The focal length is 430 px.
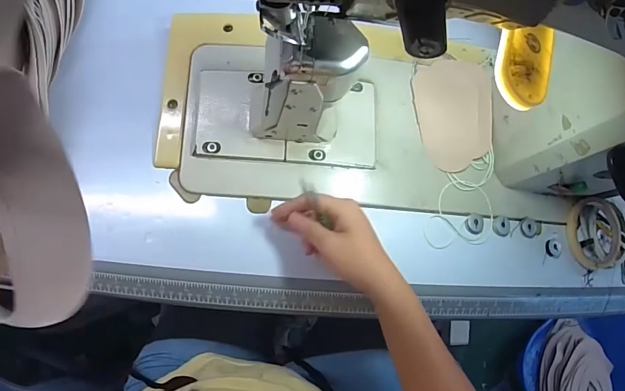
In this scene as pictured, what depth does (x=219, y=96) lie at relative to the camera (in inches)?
17.80

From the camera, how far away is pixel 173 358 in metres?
0.50

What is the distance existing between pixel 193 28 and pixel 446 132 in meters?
0.32

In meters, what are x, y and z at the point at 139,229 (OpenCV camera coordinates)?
(-0.180, 0.035, 0.424)

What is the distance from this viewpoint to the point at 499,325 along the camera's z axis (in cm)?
112.7

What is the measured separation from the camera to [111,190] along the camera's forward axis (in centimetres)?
43.1

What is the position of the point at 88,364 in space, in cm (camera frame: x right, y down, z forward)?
(-61.9, 48.8, 103.2)

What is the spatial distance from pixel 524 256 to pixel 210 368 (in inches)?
15.83

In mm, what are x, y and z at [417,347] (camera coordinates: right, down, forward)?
(102, 136, 370)

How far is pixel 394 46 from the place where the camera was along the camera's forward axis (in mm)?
499

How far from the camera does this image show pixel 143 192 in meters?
0.43

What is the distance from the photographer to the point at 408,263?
0.45m

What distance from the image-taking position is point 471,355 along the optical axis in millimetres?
1134

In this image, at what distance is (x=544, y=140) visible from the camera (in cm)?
38.3
